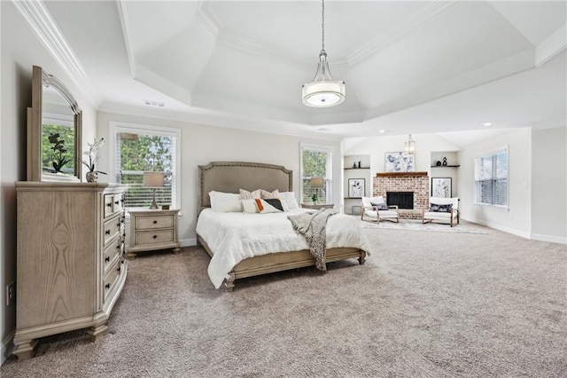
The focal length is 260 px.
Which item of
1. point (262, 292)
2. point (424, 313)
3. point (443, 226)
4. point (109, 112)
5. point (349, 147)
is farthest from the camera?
point (349, 147)

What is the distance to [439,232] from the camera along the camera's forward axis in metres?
6.34

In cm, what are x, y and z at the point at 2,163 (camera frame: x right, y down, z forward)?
(-176, -16, 160)

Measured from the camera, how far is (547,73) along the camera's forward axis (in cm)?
302

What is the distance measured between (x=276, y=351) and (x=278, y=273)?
1.49 m

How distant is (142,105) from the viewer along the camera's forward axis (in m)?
4.08

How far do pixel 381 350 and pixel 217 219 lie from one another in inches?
93.1

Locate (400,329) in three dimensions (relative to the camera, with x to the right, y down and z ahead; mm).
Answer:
(894, 1069, 1942)

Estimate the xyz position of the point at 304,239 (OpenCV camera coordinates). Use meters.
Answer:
(0.25, 0.61, 3.11)

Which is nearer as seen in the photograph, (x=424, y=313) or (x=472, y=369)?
(x=472, y=369)

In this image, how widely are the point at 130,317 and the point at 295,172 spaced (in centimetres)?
435

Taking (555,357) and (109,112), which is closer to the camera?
(555,357)

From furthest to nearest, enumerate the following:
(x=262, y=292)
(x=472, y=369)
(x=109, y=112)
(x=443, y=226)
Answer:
1. (x=443, y=226)
2. (x=109, y=112)
3. (x=262, y=292)
4. (x=472, y=369)

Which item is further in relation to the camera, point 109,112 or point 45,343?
point 109,112

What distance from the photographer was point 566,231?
5.09m

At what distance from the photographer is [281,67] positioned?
418 centimetres

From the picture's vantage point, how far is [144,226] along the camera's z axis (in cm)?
390

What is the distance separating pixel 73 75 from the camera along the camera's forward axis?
2.82 meters

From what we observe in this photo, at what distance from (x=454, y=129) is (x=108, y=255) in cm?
665

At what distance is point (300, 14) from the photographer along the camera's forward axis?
3.06 m

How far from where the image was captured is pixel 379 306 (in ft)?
7.61

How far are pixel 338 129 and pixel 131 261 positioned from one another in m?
4.72

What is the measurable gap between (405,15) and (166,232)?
4.43m
